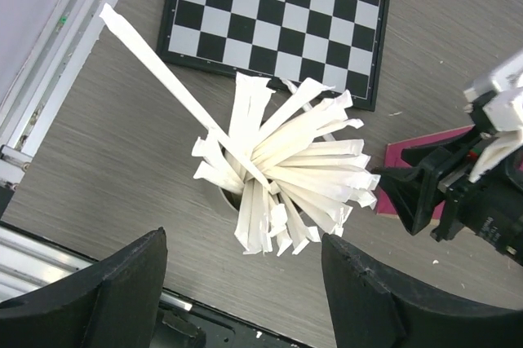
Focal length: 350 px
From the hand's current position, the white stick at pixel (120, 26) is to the left.
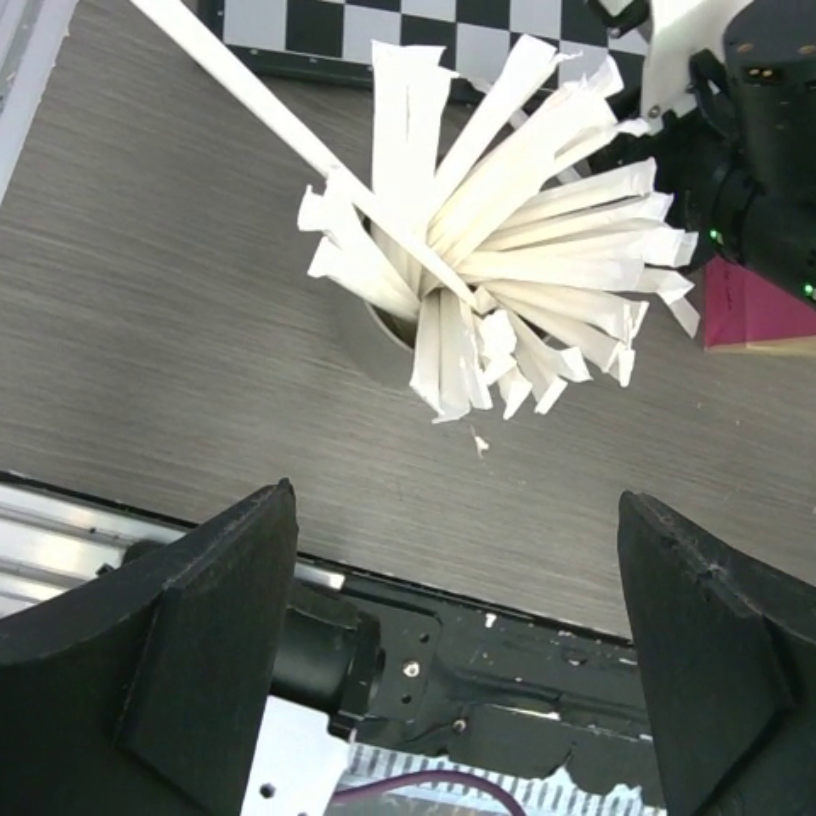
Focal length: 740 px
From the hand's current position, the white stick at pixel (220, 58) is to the left.
